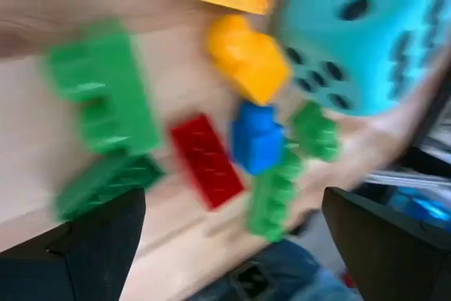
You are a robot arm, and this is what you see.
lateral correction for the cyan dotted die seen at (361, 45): Right: 3 inches.
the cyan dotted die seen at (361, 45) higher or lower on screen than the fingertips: Higher.
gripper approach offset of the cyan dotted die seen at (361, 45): 2 inches.
